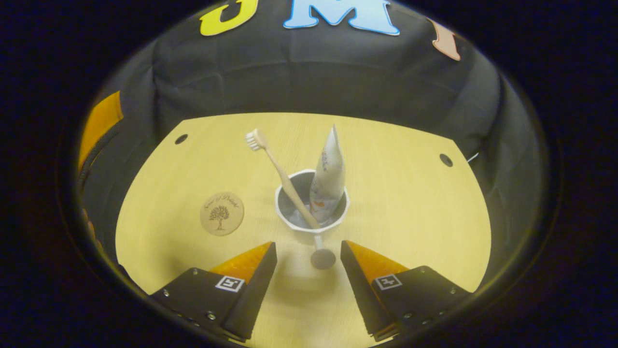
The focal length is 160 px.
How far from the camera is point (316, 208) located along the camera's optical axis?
17.7 cm

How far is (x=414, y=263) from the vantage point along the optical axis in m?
0.181

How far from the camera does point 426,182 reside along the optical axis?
0.288m

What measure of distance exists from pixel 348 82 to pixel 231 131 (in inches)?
16.38

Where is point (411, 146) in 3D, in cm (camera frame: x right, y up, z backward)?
(29.0, 10.2, -36.7)

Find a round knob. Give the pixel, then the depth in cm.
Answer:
(323, 258), 11.8 cm

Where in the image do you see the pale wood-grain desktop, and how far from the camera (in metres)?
(410, 208), 0.250 metres

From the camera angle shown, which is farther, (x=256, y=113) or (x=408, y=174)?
(x=256, y=113)

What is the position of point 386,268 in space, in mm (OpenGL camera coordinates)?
(56, -75, -85)

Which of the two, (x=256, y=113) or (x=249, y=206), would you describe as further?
(x=256, y=113)

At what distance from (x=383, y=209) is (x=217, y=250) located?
300 millimetres

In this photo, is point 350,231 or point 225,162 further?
point 225,162

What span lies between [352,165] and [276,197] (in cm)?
20.6

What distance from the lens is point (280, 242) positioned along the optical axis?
0.216m

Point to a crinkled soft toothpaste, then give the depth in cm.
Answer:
(329, 174), 12.8 cm

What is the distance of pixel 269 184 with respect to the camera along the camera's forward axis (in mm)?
283

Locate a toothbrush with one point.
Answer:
[282,176]

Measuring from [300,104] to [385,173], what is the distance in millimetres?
430

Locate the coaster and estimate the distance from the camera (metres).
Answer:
(221, 212), 0.238 metres

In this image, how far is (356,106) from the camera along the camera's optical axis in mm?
493

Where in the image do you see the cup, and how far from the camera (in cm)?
(311,208), 18.5 cm

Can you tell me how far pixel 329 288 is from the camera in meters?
0.169

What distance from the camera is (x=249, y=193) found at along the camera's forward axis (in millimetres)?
269
